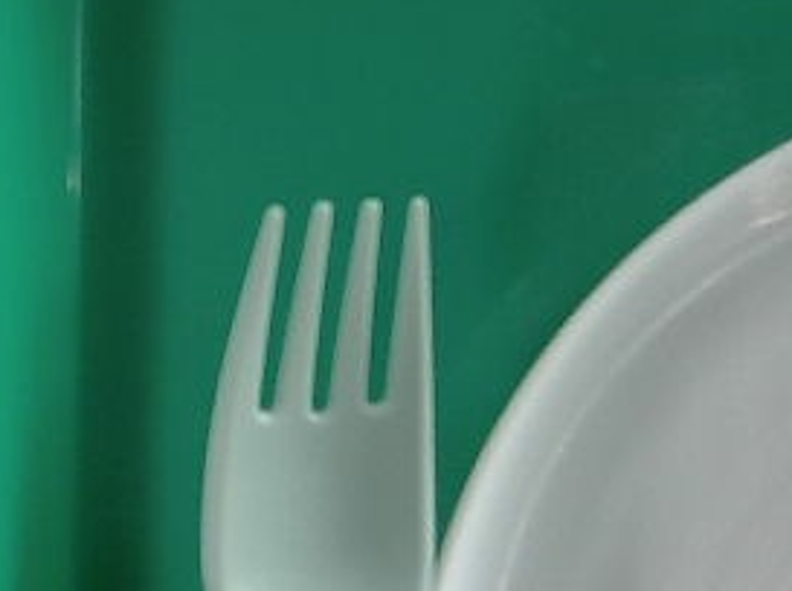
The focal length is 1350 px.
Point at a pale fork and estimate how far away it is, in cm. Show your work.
Location: (317, 493)
Edges: (204, 557), (430, 557)
Span in the image = 430 - 204 = 226 px
Real span ≈ 2.7 cm
Distance = focal length * real span / span in the image = 1350 * 2.7 / 226 = 16.1 cm
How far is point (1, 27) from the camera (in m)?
0.17
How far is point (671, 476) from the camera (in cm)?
18.9
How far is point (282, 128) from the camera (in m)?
0.19
